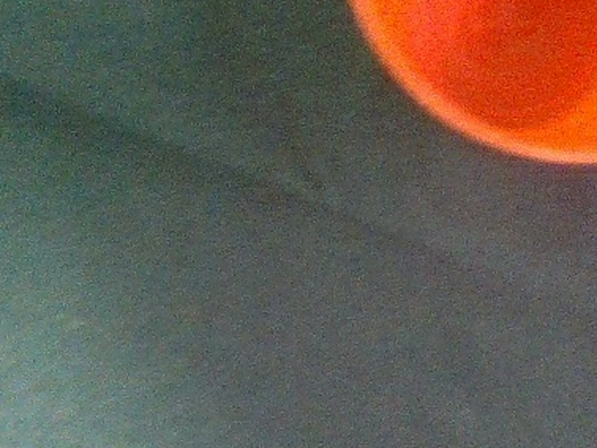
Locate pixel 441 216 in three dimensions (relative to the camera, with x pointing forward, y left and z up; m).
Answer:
(0.235, -0.035, 0.002)

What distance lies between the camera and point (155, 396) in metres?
0.241

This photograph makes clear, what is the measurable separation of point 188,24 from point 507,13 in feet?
0.257

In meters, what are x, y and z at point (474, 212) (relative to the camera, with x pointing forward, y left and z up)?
(0.235, -0.043, 0.003)

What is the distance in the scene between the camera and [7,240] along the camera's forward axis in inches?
9.59

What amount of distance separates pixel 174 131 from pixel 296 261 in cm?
4.4

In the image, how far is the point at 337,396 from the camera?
23.8cm

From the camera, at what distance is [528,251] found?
0.767 feet

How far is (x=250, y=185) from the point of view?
23.9cm

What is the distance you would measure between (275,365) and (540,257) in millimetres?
71

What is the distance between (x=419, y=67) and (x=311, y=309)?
0.065 m

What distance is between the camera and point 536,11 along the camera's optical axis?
230 mm

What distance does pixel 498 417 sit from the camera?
235 mm

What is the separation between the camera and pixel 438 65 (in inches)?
9.15

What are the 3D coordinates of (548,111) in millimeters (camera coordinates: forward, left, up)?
(229, -61, 27)

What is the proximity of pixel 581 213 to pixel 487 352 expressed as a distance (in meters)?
0.041

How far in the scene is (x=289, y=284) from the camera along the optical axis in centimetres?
23.8

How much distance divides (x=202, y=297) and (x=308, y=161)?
0.140ft
